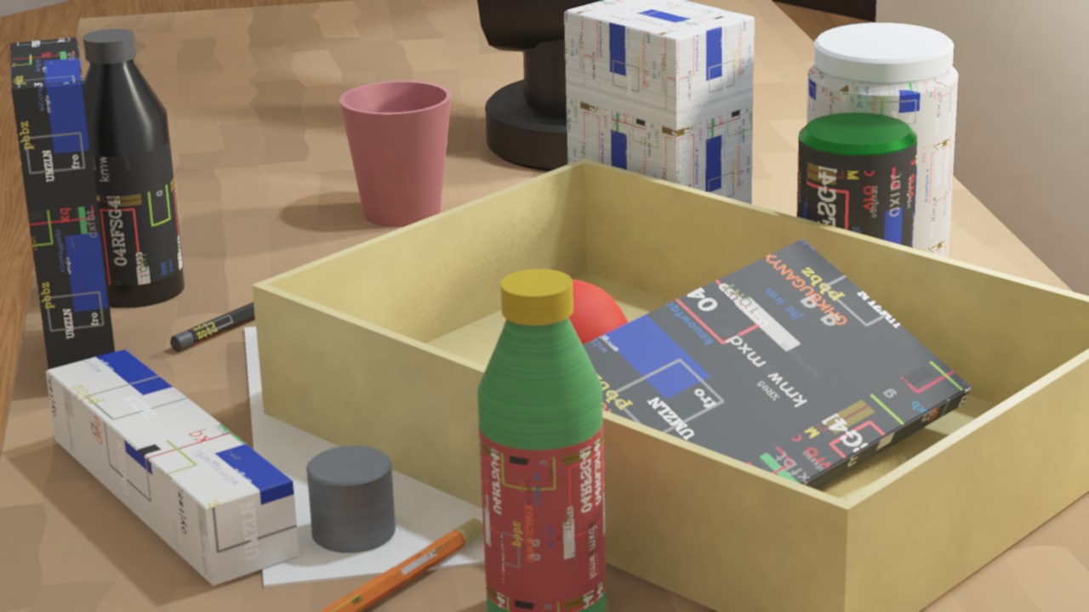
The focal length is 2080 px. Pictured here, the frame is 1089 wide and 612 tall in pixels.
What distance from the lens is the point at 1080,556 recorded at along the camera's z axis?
96.2 centimetres

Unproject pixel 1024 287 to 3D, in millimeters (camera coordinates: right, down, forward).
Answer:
(246, -9, 1067)

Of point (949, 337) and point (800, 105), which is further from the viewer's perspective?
point (800, 105)

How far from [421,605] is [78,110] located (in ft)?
1.13

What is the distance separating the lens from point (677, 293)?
123.9cm

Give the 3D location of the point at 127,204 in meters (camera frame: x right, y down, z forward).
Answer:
(-0.249, -0.061, 1.242)

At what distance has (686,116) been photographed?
1.22 metres

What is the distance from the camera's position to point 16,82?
3.595 ft

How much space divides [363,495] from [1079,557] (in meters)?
0.33

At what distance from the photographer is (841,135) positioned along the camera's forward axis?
115.1 cm

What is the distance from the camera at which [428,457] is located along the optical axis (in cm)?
103.4

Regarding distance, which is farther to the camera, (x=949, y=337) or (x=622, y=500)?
(x=949, y=337)

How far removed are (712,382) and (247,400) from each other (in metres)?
0.27

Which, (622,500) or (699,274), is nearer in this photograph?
(622,500)

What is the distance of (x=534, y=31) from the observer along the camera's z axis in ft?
4.80

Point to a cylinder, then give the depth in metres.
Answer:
[350,499], 0.968 metres

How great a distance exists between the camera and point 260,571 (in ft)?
3.18

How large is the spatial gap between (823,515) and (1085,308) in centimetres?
25.6
